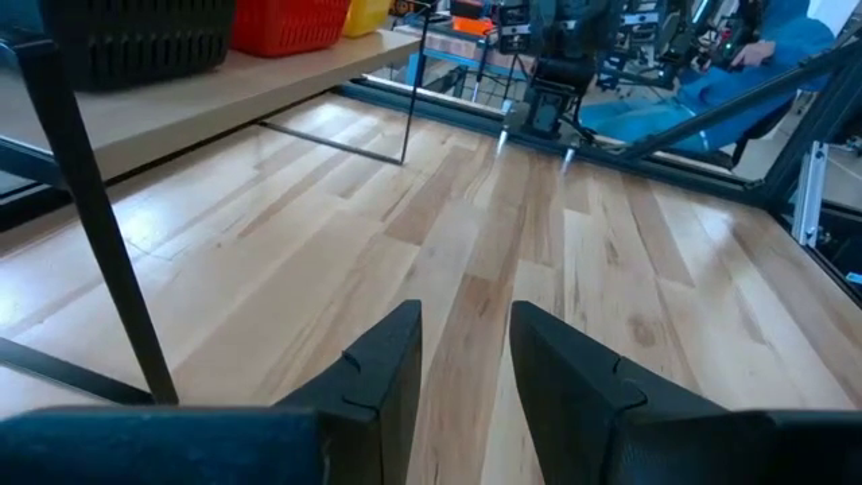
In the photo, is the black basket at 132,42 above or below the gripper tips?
Above
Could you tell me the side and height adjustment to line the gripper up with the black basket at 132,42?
Left 132 mm; up 73 mm
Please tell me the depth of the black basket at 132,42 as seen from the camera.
175 mm
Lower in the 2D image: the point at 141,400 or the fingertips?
The point at 141,400
